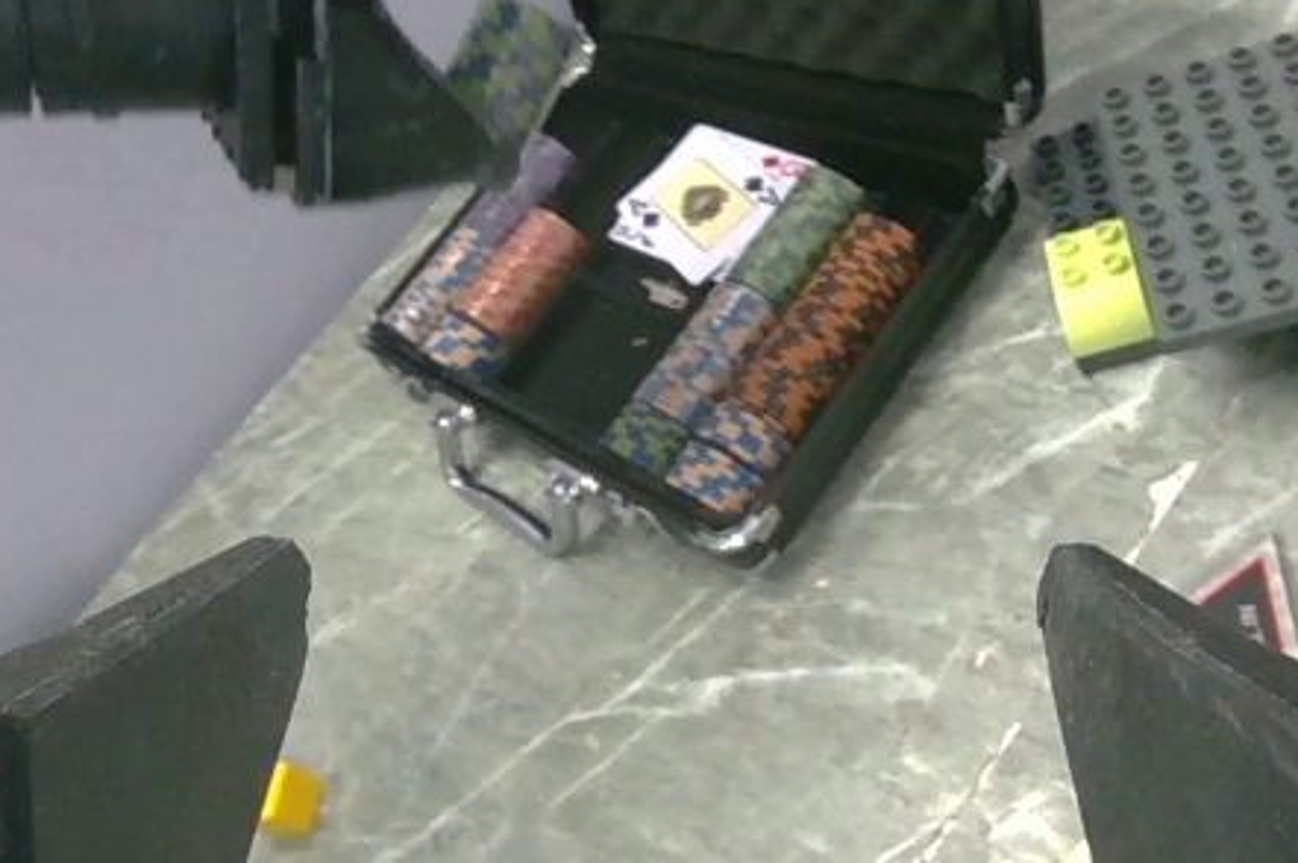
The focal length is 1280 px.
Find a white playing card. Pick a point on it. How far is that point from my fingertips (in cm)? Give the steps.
Where the fingertips would meet: pixel (666, 571), depth ≈ 14.9 cm
White playing card: pixel (697, 209), depth ≈ 62.6 cm
Forward = object depth - fingertip depth = 62.6 - 14.9 = 47.7 cm
Right of the fingertips ≈ -0.3 cm
Down from the fingertips ≈ -11.7 cm
Straight-line distance = √(forward² + right² + down²) = √(47.7² + (-0.3)² + (-11.7)²) = 49.1 cm
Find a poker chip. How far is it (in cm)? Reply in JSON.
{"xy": [644, 438], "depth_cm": 53.4}
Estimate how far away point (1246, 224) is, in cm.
44.4
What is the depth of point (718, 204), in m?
0.62
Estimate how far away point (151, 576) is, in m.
0.72
